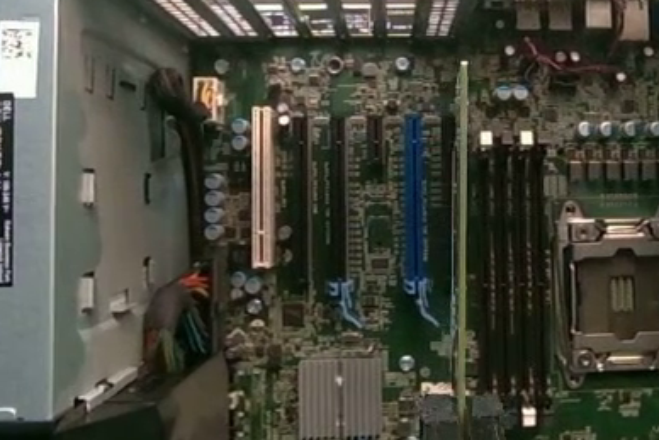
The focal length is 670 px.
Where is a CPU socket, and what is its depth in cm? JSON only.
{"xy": [620, 274], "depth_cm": 37.5}
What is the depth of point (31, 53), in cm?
22.3
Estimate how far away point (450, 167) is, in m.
0.373
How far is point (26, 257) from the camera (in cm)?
21.9
